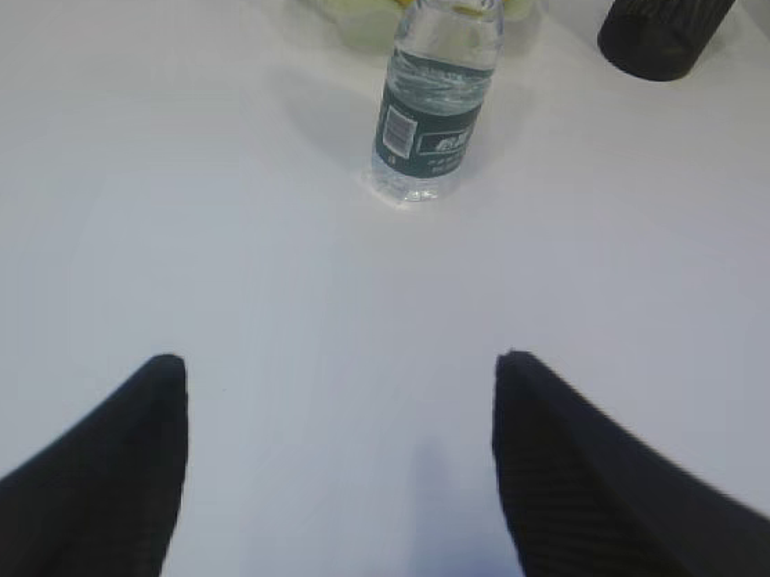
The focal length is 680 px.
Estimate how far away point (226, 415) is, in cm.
35.0
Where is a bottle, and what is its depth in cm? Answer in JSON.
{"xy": [448, 36], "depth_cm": 35.6}
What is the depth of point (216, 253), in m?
0.411
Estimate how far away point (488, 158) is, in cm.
48.3
